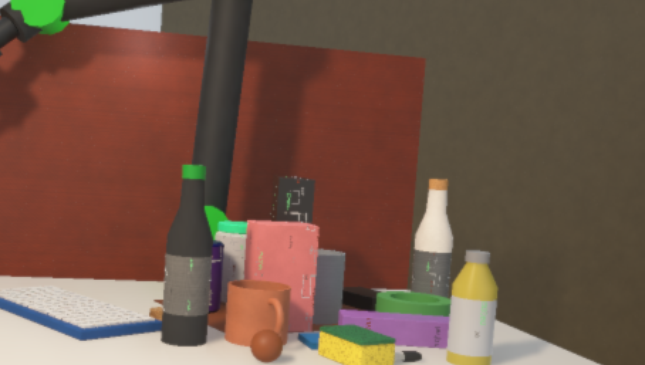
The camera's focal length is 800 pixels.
> Quick one: the bottle at (434, 244) nearer the lens than the keyboard at (70, 313)?
nope
> Point (228, 311) from the keyboard at (70, 313), distance, in metres? Round it.
0.22 metres
> Which one's further back, point (203, 171) or point (256, 100)?
point (256, 100)
> The ball at (266, 345) closer than point (293, 206)?
yep
> Point (304, 247): less than 2 metres from camera?
yep
